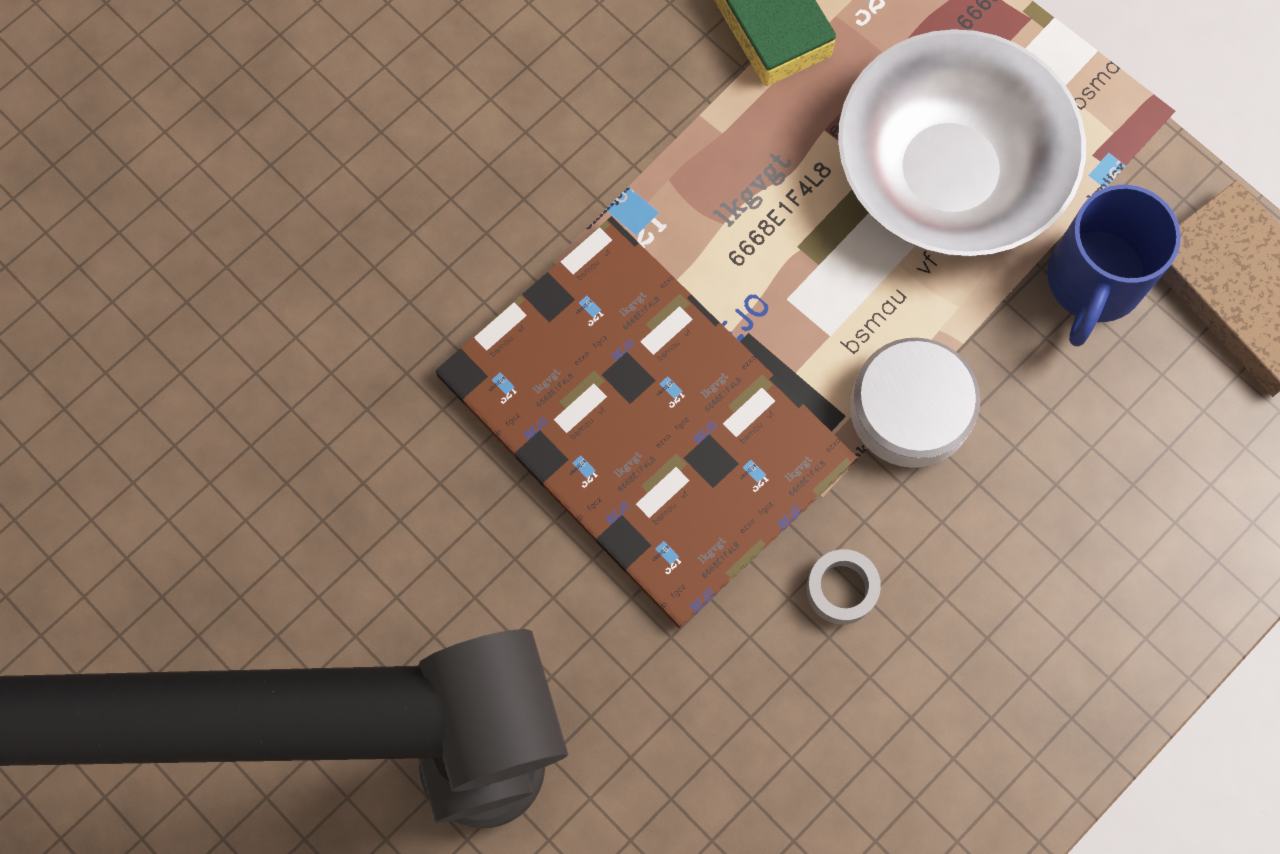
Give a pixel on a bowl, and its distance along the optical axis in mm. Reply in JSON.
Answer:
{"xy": [962, 142], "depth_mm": 1191}

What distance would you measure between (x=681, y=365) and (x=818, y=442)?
10.8 centimetres

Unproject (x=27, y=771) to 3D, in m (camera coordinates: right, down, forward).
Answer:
(-0.402, 0.226, 1.078)

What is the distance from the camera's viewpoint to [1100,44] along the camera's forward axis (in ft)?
7.00

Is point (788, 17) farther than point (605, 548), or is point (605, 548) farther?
point (788, 17)

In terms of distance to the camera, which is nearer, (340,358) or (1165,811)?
(340,358)

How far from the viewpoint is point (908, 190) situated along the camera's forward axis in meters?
1.18

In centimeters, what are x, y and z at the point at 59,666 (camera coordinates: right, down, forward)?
(-38.7, 16.0, 109.7)

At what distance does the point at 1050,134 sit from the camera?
117.1cm

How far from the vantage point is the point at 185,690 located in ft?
2.71

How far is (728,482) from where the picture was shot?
1112 millimetres

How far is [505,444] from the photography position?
1.12 m

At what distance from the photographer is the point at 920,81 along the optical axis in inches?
46.83

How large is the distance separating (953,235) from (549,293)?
28.9 cm

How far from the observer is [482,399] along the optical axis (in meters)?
1.13

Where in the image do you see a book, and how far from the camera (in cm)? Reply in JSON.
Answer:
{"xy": [646, 420], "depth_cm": 112.4}

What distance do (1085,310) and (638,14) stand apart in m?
0.39

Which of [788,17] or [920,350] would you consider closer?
[920,350]

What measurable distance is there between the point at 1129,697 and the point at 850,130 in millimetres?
433
